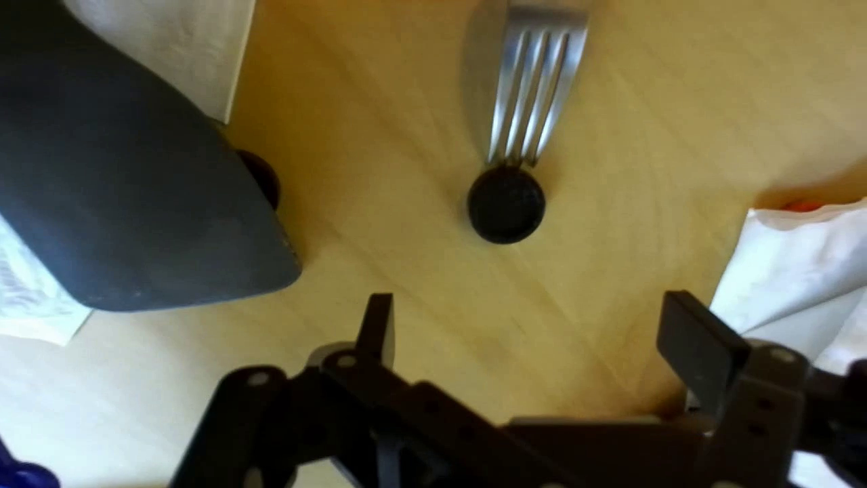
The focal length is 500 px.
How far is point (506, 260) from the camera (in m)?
0.213
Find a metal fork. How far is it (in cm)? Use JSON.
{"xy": [546, 28], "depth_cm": 15.6}
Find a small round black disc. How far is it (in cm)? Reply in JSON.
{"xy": [506, 197], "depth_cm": 19.4}
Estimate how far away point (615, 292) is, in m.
0.221
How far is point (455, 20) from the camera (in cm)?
17.1
